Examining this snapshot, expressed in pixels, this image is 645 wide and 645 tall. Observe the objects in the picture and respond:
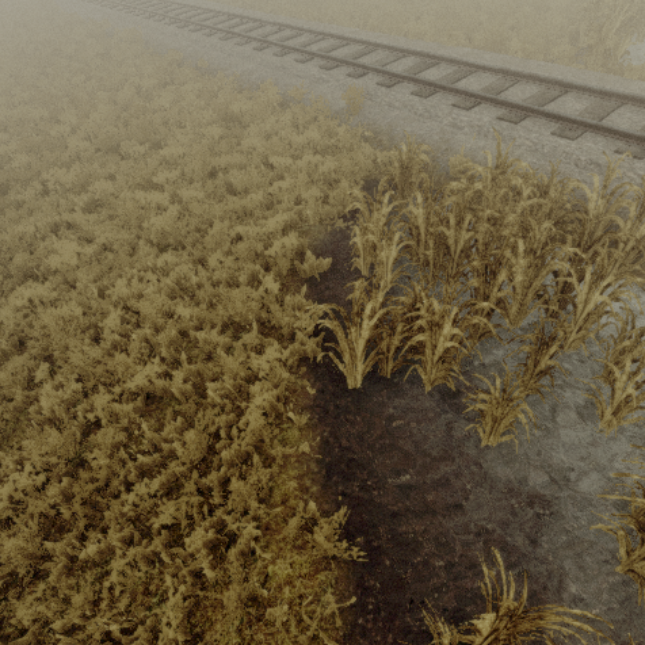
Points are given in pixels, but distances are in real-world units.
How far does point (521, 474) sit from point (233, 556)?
3295 millimetres

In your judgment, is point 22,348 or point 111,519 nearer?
point 111,519

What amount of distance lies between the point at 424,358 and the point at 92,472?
13.7 ft

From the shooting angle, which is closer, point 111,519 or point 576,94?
point 111,519

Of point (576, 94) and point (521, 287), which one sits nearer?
point (521, 287)

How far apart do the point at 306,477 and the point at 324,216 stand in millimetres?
5220

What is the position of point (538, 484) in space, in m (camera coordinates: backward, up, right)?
(-5.12, -1.80, 2.43)

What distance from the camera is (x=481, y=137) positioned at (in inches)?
360

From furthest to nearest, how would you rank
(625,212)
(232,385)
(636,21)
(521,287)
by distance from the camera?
(636,21) → (625,212) → (232,385) → (521,287)

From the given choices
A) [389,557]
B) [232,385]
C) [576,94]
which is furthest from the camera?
[576,94]

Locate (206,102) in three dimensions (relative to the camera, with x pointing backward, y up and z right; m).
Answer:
(-12.82, 6.82, -3.59)

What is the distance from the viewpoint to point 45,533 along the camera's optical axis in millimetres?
5247

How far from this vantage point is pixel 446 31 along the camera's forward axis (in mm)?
13289

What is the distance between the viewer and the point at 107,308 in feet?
23.4

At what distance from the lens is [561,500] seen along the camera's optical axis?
4991 mm

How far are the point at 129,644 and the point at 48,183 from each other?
33.0ft

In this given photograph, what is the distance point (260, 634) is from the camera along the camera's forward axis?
14.4ft

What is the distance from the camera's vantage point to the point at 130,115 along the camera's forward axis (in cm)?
1219

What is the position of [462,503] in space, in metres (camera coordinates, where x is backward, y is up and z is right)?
(-5.05, -1.99, 1.56)

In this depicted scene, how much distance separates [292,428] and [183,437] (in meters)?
1.36

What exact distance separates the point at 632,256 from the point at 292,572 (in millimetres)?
6187

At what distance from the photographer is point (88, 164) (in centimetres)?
1078

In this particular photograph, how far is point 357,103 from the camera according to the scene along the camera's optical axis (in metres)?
10.3
